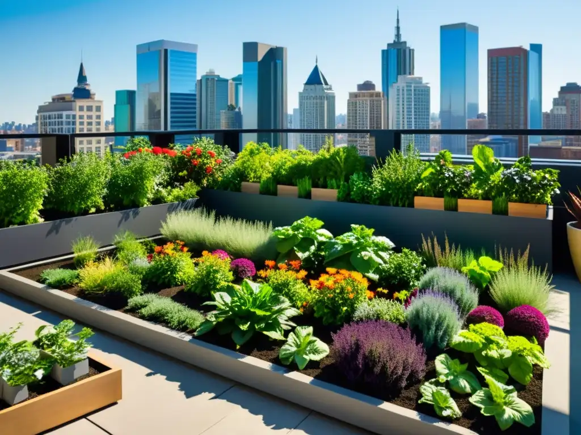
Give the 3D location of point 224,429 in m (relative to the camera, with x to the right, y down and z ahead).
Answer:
(-0.30, 0.98, 2.51)

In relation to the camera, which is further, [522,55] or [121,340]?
[522,55]

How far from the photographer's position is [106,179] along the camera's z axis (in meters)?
6.21

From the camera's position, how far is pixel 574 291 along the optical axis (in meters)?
4.52

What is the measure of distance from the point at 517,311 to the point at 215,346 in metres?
1.84

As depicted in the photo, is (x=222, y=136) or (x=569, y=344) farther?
(x=222, y=136)

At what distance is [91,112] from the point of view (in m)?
38.8

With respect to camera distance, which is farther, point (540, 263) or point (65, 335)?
point (540, 263)

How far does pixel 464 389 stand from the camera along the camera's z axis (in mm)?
2555

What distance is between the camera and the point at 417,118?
61.9 ft

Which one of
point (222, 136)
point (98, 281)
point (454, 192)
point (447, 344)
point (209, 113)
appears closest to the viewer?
point (447, 344)

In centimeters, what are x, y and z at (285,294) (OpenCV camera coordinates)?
(-4, 53, 369)

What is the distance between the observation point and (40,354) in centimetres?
265

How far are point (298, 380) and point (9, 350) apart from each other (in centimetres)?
139

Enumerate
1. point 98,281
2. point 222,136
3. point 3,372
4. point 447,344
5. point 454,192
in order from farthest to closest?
point 222,136 → point 454,192 → point 98,281 → point 447,344 → point 3,372

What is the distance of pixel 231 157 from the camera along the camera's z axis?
8023mm

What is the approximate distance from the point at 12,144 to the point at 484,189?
5.75 meters

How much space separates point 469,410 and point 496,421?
12 cm

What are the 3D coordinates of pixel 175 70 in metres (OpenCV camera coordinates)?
(-9.95, -12.68, 46.62)

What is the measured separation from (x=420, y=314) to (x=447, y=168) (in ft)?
8.37

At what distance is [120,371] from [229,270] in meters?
1.82

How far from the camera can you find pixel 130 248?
4973mm

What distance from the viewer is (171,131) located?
7801 mm
